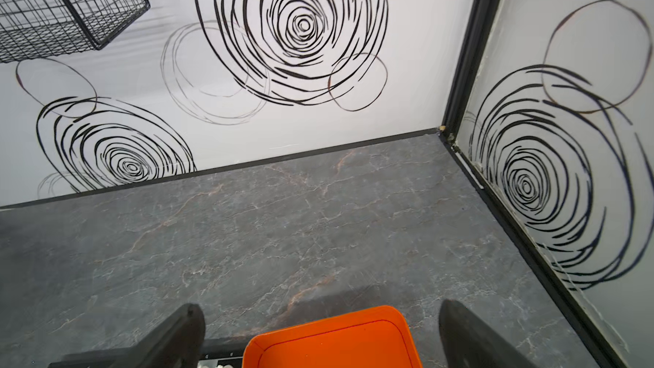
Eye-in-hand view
The arm's lateral step to align the jaws with the orange tray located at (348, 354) is 4 cm to the right.
Moving straight along its axis, the tool tip reaches the level of the orange tray after 11 cm.
To point right at the orange tray, the image-frame shift for the gripper is down.
